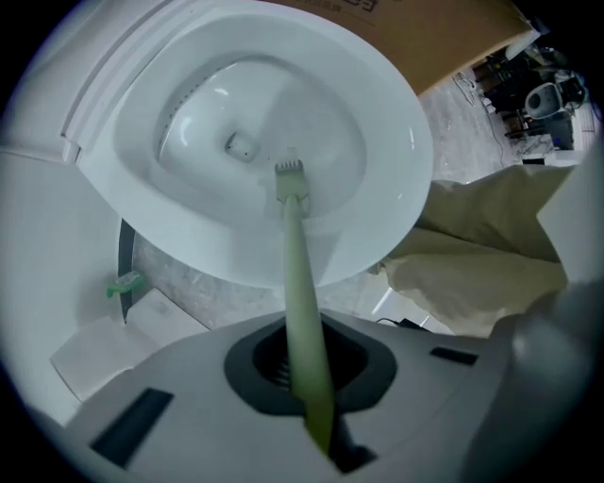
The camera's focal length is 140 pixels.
Find the pale green toilet brush. Give the pixel, then the depth in centimetres.
300,282, 9.4cm
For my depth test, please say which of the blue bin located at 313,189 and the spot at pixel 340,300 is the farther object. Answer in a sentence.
I can't answer that: there isn't a blue bin in the photo.
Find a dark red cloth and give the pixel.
I don't see the dark red cloth anywhere in the frame.
